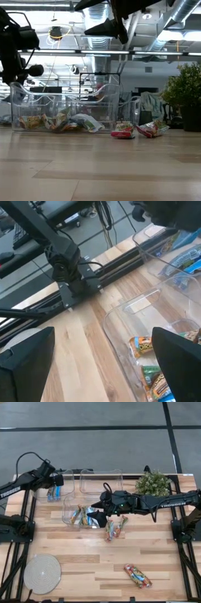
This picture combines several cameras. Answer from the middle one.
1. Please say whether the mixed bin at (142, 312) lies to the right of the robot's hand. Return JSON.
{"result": true}
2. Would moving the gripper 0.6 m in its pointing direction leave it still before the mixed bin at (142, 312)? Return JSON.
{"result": false}
